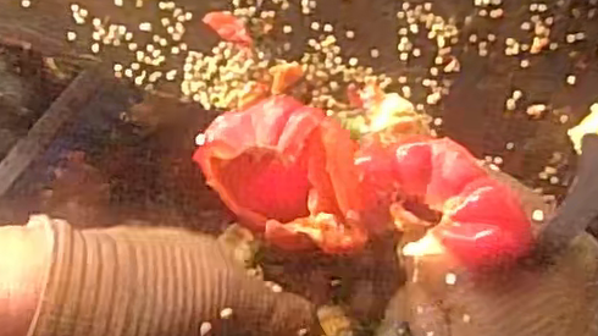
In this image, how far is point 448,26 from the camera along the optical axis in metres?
0.485

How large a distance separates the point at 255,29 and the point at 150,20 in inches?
2.51

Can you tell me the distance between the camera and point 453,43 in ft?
1.601

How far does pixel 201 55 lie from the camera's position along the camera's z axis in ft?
1.519

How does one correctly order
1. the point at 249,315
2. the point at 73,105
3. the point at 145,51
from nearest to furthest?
1. the point at 249,315
2. the point at 145,51
3. the point at 73,105

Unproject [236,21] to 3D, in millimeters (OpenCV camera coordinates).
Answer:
(-38, -89, 464)

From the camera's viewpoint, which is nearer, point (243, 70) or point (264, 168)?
point (264, 168)

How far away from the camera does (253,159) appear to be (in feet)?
1.153

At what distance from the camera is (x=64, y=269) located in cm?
30.3

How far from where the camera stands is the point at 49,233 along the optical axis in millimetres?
316

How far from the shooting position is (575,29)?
49.6 centimetres

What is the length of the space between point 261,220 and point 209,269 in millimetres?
41

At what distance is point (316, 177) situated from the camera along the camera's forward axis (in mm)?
360

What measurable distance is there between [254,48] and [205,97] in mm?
42

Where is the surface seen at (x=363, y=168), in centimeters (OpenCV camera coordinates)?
(2.6, 0.0, 30.4)

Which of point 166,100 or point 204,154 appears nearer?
point 204,154

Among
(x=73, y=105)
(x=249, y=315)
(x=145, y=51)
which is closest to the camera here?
(x=249, y=315)

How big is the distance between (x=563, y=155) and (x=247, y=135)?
0.828 feet

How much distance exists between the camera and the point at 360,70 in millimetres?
479

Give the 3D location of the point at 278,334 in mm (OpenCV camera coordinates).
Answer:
(-9, 74, 335)

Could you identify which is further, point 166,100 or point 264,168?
point 166,100

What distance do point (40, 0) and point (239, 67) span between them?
12.4cm
